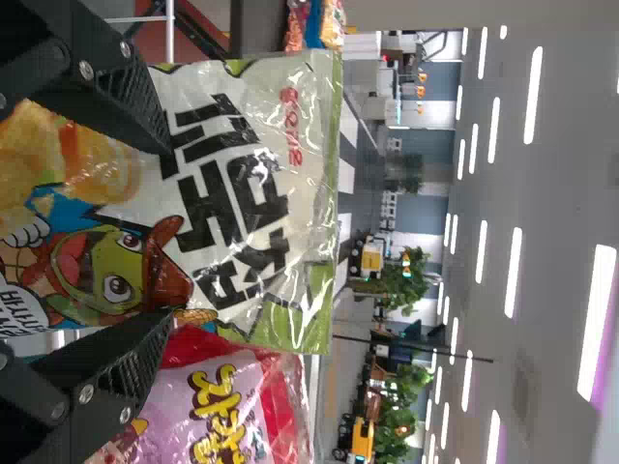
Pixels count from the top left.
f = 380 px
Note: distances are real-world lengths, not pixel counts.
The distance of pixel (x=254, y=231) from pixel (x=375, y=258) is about 309.9 inches.
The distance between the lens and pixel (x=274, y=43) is 42.4 inches.
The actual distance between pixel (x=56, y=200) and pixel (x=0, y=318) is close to 2.6 inches.
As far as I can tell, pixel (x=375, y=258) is 312.2 inches from the camera.
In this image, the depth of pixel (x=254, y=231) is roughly 7.5 inches.
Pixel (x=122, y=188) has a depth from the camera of 7.2 inches.
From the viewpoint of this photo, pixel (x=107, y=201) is 7.1 inches away.
